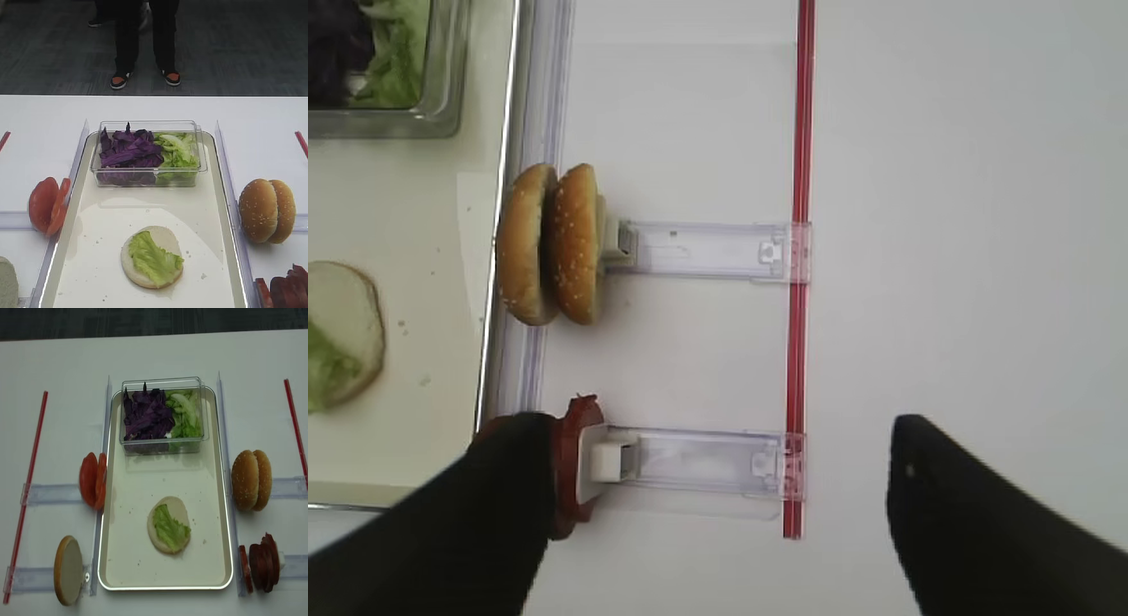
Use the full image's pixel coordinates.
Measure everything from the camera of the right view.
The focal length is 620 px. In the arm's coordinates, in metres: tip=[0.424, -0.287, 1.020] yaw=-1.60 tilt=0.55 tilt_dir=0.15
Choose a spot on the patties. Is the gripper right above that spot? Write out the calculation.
Patties: pixel (574, 444)
Where the gripper would land: (762, 416)
Gap right in the picture ≈ -0.095 m
Gap up in the picture ≈ -0.013 m
Picture right, in the arm's axes = (cos(yaw), sin(yaw)) = (cos(-1.60), sin(-1.60)) = (-0.029, -1.000)
Picture up, in the arm's axes = (-sin(yaw), cos(yaw)) = (1.000, -0.029)
Move = gap right × picture right + gap up × picture up = -0.095 × (-0.029, -1.000) + (-0.013) × (1.000, -0.029) = (-0.010, 0.095) m
Target = tip + move = (0.424, -0.287) + (-0.010, 0.095) = (0.414, -0.192) m
Distance to move = √((-0.010)² + 0.095²) = 0.096 m
Lined up (within 0.02 m)? 0.096 ≥ 0.02, so no
